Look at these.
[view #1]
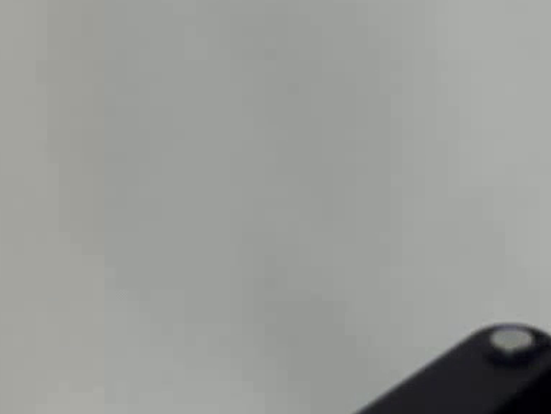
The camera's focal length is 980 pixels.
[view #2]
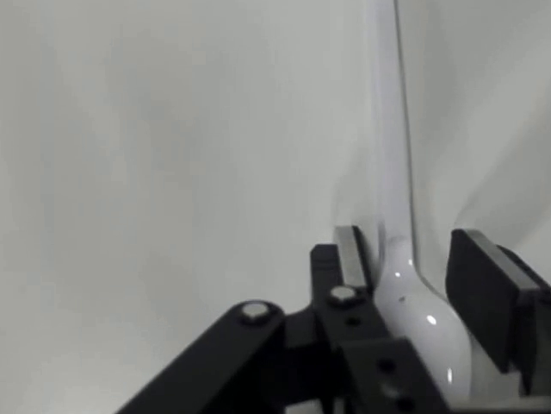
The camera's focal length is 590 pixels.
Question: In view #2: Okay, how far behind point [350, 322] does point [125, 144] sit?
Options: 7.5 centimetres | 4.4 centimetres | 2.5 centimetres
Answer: 4.4 centimetres

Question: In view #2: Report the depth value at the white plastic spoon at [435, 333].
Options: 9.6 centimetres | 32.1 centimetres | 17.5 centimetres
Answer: 17.5 centimetres

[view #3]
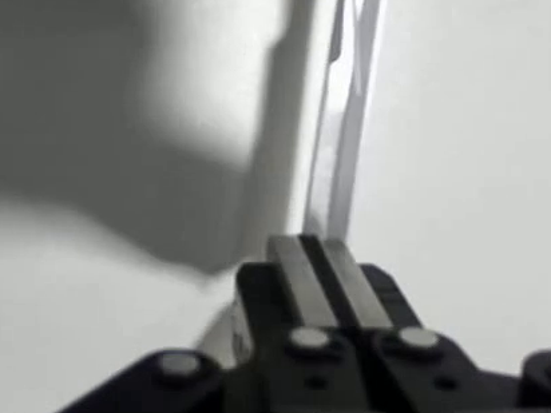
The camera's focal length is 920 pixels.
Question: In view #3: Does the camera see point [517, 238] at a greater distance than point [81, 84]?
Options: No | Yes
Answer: Yes

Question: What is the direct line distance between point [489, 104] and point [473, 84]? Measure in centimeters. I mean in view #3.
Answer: 0.8 centimetres.

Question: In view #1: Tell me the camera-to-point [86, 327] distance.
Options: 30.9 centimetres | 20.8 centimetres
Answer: 20.8 centimetres

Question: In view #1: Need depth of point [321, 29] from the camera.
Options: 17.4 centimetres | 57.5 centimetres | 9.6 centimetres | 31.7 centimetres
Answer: 17.4 centimetres

